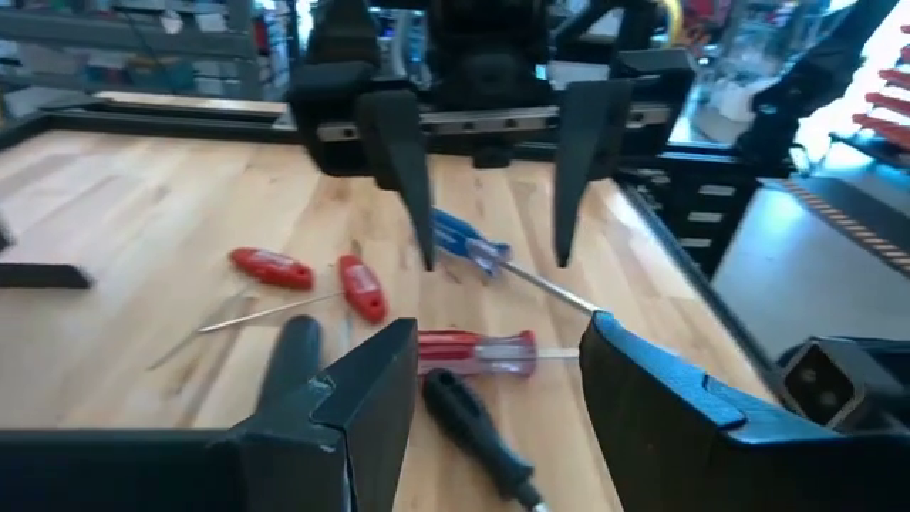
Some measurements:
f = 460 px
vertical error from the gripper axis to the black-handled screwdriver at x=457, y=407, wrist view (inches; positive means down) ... 4
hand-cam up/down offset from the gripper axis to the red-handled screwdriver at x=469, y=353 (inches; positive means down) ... 4
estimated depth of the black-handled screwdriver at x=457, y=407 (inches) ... 10
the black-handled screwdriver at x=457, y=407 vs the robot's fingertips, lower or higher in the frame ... lower
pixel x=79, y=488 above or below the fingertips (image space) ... below
